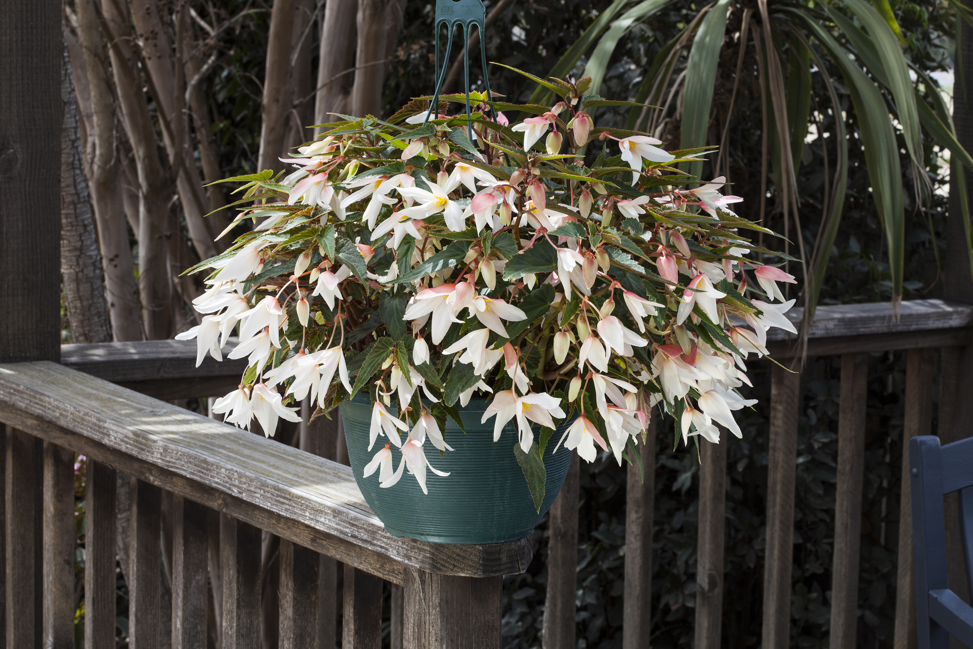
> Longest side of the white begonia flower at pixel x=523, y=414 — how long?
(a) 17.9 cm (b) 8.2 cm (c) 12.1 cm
b
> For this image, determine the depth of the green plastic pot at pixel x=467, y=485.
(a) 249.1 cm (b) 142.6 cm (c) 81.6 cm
b
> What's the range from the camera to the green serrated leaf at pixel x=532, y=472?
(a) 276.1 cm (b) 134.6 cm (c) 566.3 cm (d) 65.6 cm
b
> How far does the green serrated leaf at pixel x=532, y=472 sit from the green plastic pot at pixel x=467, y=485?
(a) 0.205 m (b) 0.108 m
b
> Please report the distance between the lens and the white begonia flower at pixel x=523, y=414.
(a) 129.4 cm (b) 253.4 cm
a
